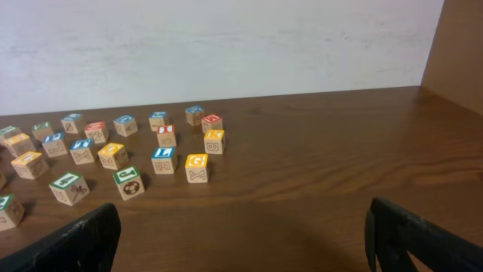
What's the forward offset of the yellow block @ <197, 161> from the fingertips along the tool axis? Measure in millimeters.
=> 231 mm or so.
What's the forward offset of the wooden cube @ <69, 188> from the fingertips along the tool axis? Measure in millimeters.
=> 188 mm or so.
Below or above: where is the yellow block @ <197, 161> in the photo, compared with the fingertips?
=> The yellow block @ <197, 161> appears above the fingertips in the photo.
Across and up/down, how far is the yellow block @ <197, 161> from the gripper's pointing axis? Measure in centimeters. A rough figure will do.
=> The gripper should go 6 cm to the left and 11 cm down.
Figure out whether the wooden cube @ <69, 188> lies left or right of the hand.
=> Left, I think.
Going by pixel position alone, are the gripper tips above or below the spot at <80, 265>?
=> In the camera image, the gripper tips are above the spot at <80, 265>.
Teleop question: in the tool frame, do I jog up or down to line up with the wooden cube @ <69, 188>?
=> In the gripper's frame, pointing straight at the wooden cube @ <69, 188> requires the gripper to move down.
